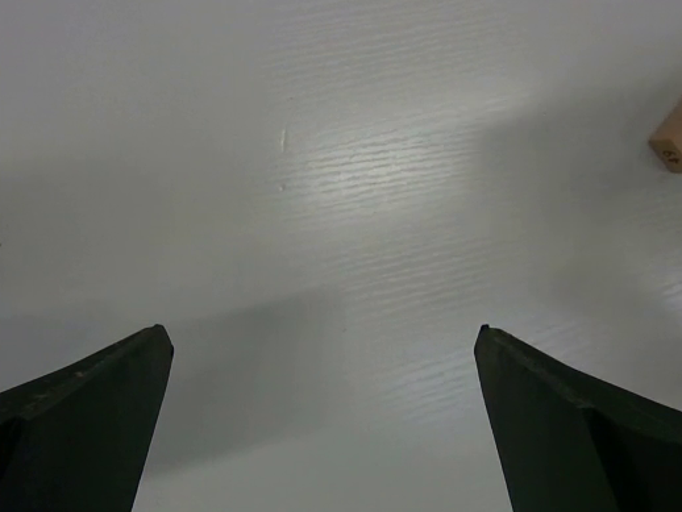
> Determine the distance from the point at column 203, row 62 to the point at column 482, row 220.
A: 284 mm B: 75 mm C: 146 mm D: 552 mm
C
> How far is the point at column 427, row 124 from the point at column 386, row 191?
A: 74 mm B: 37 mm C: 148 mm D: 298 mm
B
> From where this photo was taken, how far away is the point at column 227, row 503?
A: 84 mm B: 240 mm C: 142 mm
B
